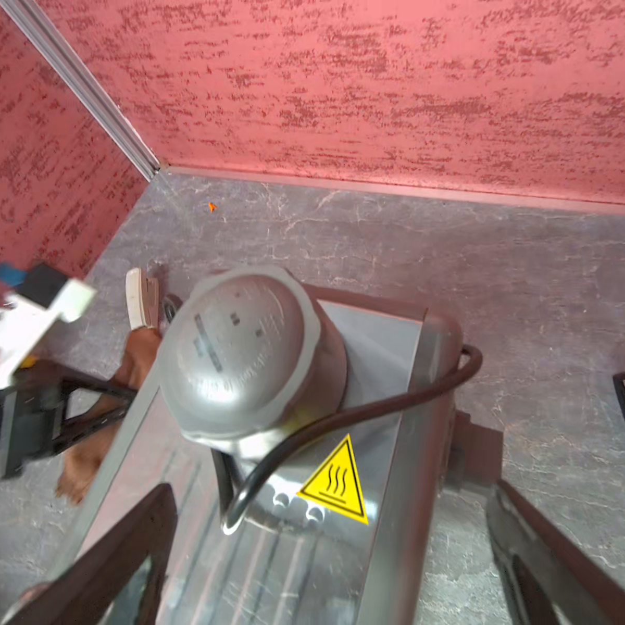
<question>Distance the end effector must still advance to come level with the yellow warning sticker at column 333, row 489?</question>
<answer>3.9 cm</answer>
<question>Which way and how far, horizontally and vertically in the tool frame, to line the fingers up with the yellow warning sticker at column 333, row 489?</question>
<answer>0.3 cm right; 4.4 cm down</answer>
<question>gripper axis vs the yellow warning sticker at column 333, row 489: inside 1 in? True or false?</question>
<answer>False</answer>
